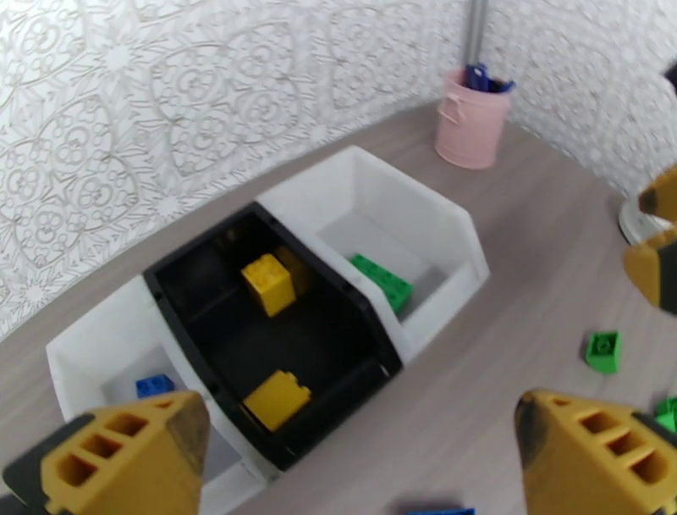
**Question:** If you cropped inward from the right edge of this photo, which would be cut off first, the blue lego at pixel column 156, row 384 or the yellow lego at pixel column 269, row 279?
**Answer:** the yellow lego

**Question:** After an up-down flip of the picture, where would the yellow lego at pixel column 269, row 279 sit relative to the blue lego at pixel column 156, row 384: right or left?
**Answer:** right

